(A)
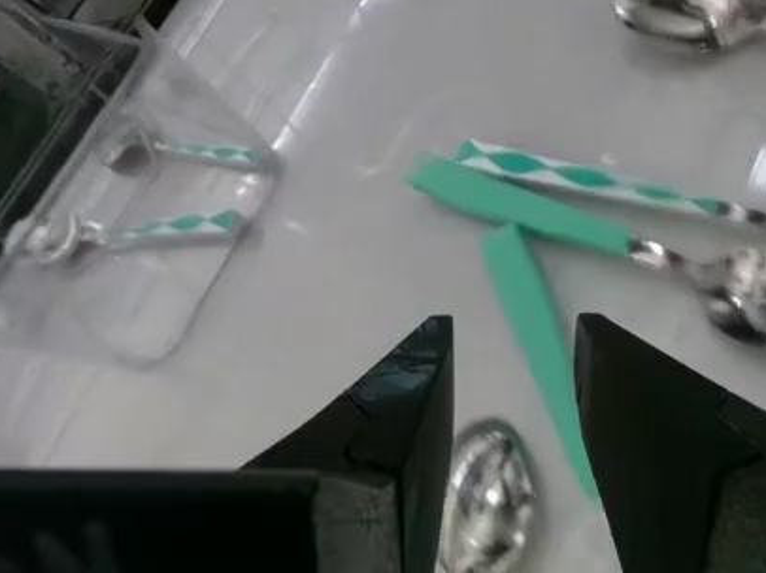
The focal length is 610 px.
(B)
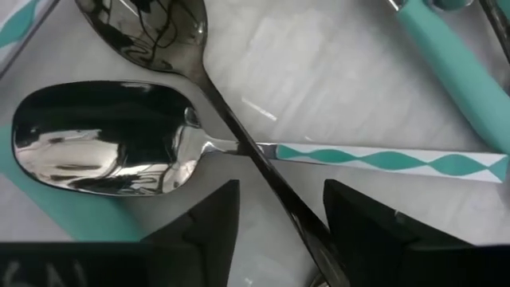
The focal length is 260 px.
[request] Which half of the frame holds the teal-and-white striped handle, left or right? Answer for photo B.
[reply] Right.
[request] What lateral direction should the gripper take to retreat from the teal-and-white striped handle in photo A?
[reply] Left.
